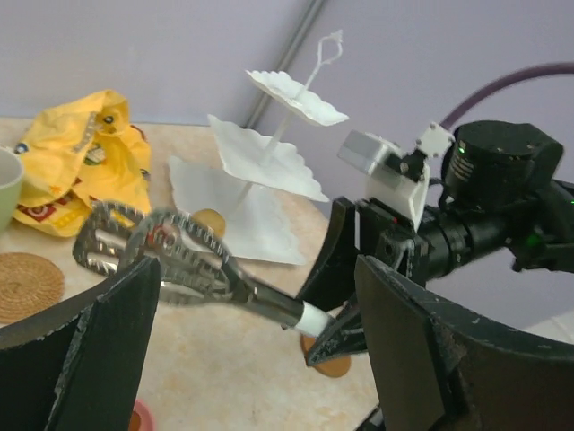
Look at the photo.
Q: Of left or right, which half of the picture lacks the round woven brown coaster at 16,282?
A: Right
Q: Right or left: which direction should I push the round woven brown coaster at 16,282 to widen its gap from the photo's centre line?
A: Left
